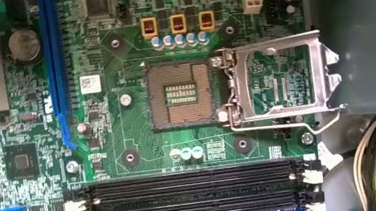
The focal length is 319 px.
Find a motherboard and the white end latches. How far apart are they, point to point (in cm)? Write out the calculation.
Motherboard: at (107, 108), depth: about 20.9 cm
White end latches: at (314, 208), depth: about 19.7 cm
Gap across the image: about 14.7 cm
Depth gap = 20.9 - 19.7 = 1.2 cm
Distance = sqrt(gap across the image^2 + depth gap^2) = sqrt(14.7^2 + 1.2^2) = 14.7 cm
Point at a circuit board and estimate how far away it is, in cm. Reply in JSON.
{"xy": [139, 149], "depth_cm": 21.1}
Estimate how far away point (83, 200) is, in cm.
19.7
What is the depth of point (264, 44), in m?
0.194
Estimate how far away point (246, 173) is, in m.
0.208
